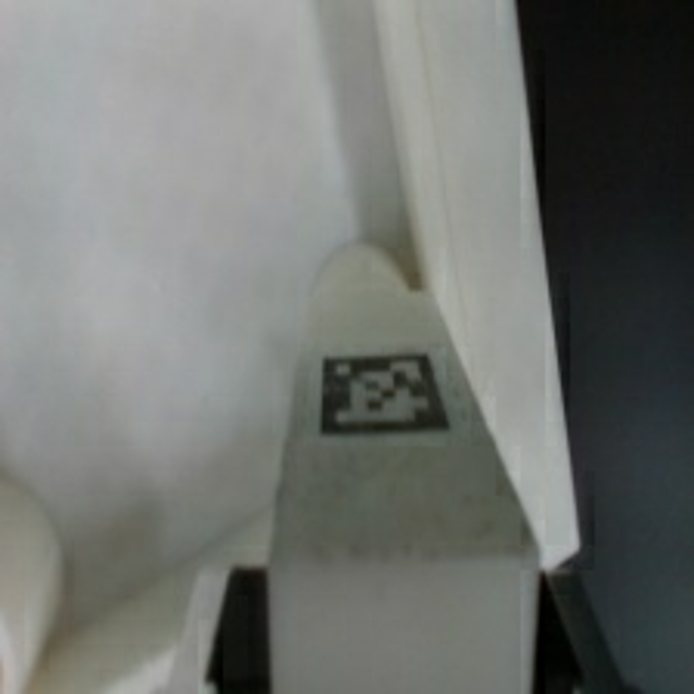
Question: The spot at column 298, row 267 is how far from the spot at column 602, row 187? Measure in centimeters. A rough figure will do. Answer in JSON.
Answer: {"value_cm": 9}

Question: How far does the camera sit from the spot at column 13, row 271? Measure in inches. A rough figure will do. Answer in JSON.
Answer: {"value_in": 5}

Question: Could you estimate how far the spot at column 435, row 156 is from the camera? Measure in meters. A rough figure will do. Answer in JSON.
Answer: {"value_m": 0.11}

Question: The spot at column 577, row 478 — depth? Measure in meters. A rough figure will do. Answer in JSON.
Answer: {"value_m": 0.16}

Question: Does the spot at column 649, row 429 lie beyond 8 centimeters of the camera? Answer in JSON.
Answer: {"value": true}

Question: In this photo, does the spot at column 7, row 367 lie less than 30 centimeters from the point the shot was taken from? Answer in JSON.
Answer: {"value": true}

